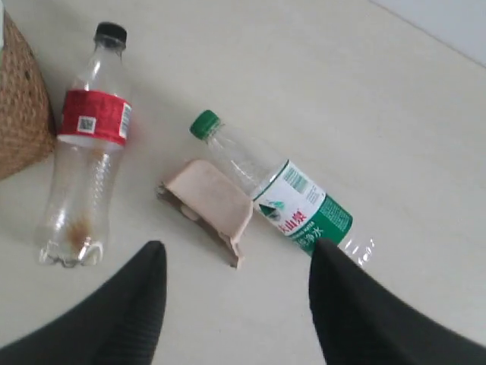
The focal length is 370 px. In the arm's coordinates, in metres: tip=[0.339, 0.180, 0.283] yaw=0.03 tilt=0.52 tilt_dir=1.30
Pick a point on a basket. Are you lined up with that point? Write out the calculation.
Basket: at (27, 125)
Spot straight below the gripper: (190, 233)
Error right in the image ≈ -0.139 m
Error up in the image ≈ 0.089 m
Image right, in the arm's axes = (cos(yaw), sin(yaw)) = (cos(0.03), sin(0.03)) = (1.000, 0.030)
Image up, in the arm's axes = (-sin(yaw), cos(yaw)) = (-0.030, 1.000)
Move = error right × image right + error up × image up = -0.139 × (1.000, 0.030) + 0.089 × (-0.030, 1.000) = (-0.142, 0.085) m
Goal = tip + move = (0.339, 0.180) + (-0.142, 0.085) = (0.197, 0.265) m
Distance to move = √((-0.142)² + 0.085²) = 0.165 m
Lined up (within 0.02 m)? 0.165 ≥ 0.02, so no
